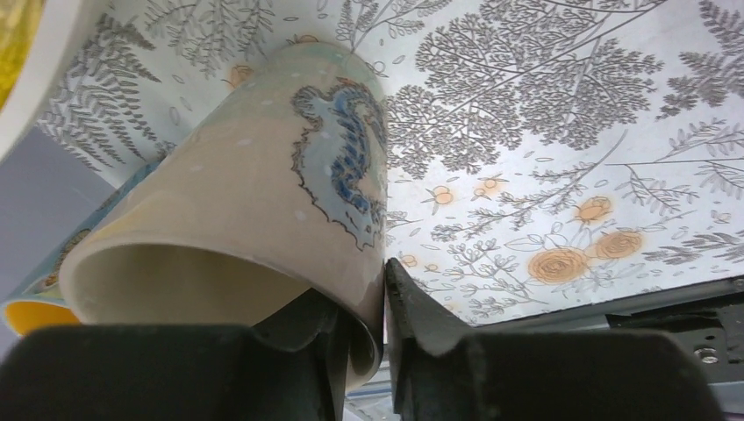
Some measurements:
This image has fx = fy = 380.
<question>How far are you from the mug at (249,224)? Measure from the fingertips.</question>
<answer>6.8 cm</answer>
